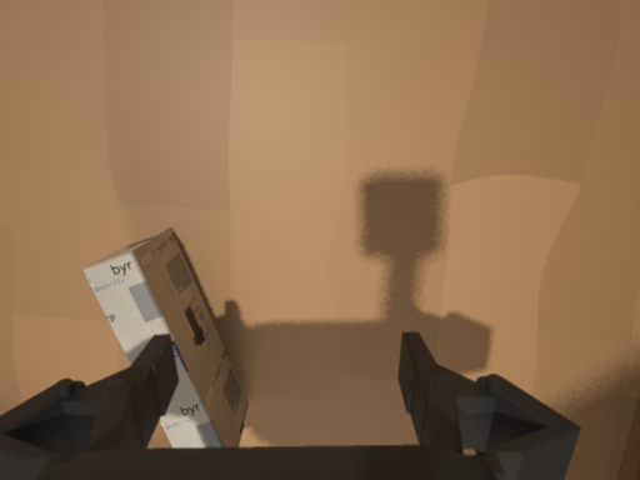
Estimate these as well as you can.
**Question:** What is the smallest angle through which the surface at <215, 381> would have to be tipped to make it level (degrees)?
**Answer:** 90 degrees

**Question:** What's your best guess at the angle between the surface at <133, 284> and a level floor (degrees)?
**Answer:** 0 degrees

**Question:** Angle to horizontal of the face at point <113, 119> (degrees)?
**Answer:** 0 degrees

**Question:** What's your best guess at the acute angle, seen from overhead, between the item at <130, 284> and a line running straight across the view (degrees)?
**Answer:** 71 degrees

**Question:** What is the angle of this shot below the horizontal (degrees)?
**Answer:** 77 degrees

